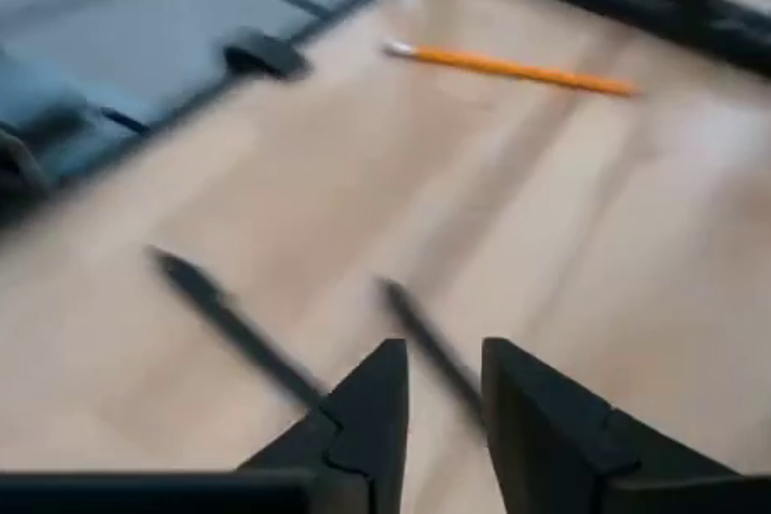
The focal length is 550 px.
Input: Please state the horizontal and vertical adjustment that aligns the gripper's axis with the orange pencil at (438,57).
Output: 24 millimeters to the right, 58 millimeters up
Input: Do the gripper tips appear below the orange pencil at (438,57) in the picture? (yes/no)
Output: yes
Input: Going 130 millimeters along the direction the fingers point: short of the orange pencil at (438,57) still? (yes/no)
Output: yes
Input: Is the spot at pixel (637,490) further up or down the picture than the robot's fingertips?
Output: down
